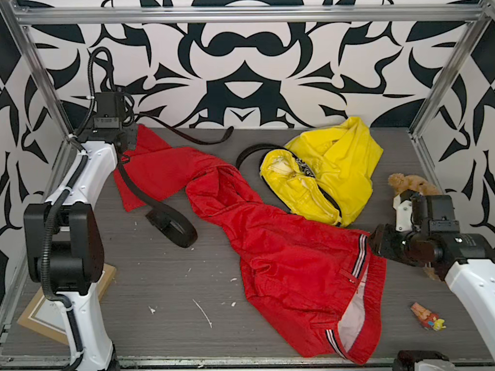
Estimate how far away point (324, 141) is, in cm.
108.7
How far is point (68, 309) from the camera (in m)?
0.556
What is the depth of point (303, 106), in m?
1.197
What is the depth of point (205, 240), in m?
0.968
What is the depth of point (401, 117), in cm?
124.0
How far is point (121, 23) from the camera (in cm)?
97.7
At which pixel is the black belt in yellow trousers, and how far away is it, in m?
(243, 154), 1.132 m
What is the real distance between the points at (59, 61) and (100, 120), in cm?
44.8
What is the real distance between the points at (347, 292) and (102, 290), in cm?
57.1
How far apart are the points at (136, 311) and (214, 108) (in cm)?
65.6
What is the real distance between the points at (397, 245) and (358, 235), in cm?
16.3
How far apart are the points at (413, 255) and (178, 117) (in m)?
0.815
